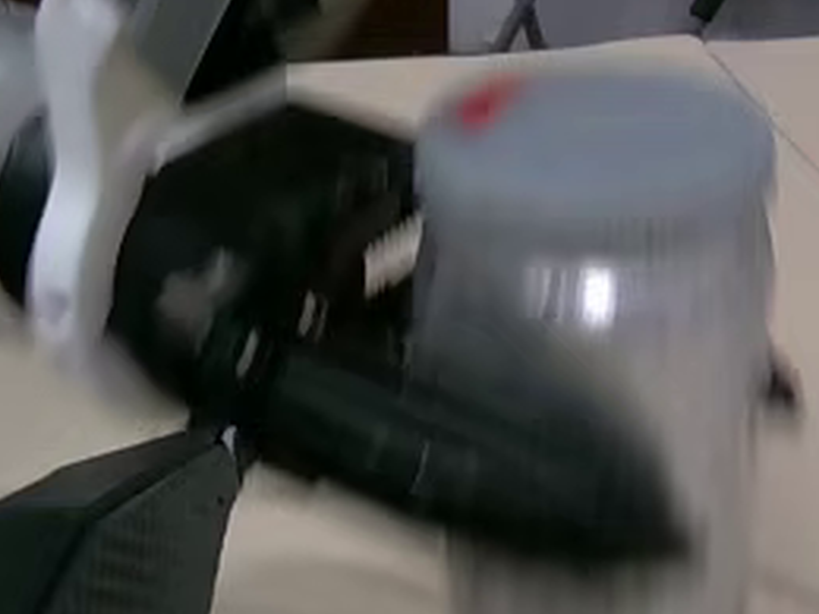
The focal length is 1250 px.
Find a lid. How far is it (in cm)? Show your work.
Position in the image: (600, 155)
Edges: (417, 154), (773, 154)
Apparent size = 773 - 417 = 356 px
Actual size ≈ 4.9 cm
Distance from the camera = focal length × actual size / apparent size = 1250 × 4.9 / 356 = 17.2 cm
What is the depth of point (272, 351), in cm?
17.9
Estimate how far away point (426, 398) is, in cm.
17.2
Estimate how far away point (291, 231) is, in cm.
18.9
